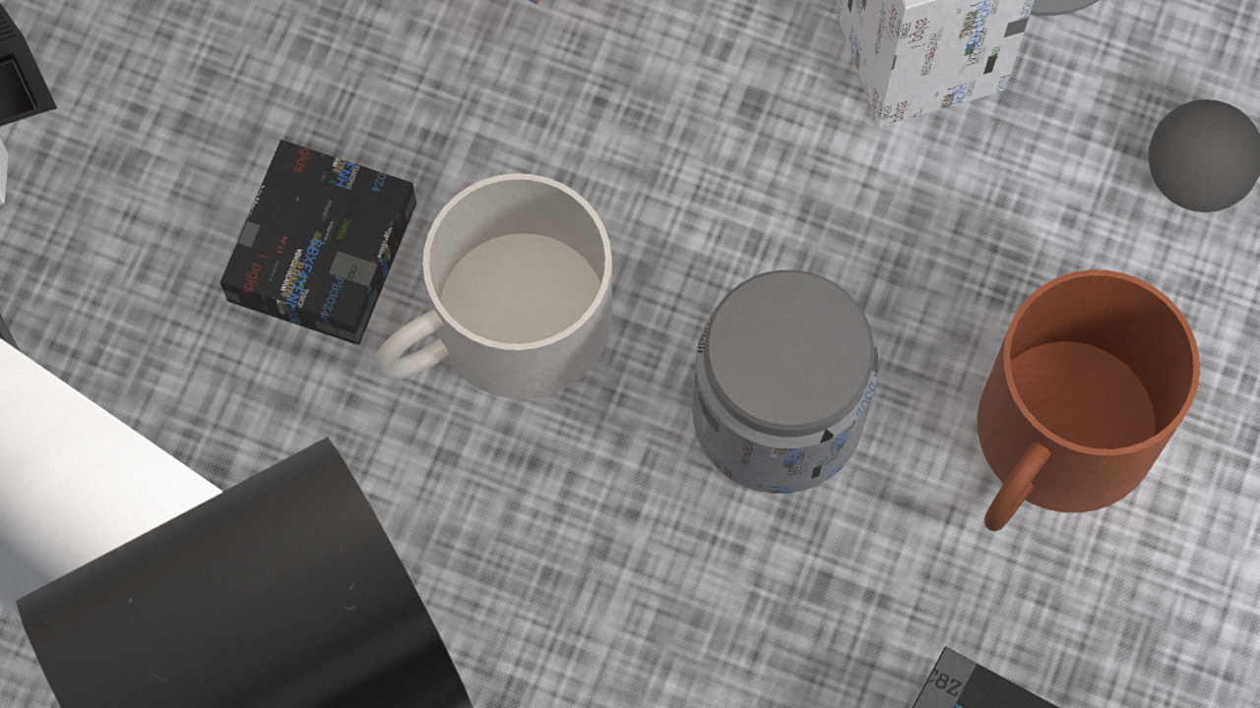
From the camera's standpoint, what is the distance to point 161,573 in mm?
609

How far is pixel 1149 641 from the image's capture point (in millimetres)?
1324

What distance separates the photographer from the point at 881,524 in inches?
52.86

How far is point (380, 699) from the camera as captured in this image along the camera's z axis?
0.610 meters

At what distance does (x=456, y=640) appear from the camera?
1.324 m

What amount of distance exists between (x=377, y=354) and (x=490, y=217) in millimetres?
97

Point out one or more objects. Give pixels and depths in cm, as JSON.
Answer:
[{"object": "box", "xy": [319, 242], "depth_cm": 135.7}, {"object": "jar", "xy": [784, 382], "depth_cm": 125.7}]

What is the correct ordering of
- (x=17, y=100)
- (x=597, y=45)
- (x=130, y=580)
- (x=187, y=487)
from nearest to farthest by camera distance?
1. (x=130, y=580)
2. (x=187, y=487)
3. (x=17, y=100)
4. (x=597, y=45)

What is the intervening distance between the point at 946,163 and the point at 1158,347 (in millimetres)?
159

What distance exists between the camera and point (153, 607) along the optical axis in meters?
0.604

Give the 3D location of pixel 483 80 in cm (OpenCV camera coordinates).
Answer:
(-7.6, -14.2, 141.8)

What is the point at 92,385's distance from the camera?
53.72 inches

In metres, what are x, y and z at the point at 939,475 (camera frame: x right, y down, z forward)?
(0.153, 0.060, 1.351)

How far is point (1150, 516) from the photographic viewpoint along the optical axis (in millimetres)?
1344

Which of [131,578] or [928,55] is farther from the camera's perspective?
[928,55]

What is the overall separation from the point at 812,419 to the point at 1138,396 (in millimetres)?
201

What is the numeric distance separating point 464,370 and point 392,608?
2.452 feet

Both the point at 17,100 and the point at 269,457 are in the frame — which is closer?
the point at 17,100
